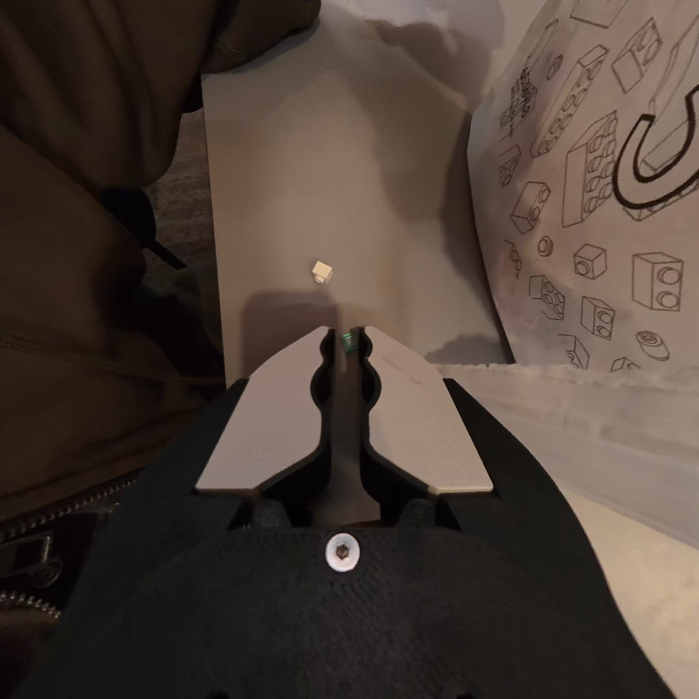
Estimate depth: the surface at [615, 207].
About 81 mm from the camera.
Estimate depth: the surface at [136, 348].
About 162 mm from the camera.
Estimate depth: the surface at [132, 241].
About 189 mm from the camera.
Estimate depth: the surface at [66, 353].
About 119 mm from the camera.
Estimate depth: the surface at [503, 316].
About 140 mm from the camera.
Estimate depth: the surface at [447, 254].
About 155 mm from the camera.
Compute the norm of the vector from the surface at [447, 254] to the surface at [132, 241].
Estimated: 195 mm.
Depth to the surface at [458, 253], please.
Looks like 155 mm.
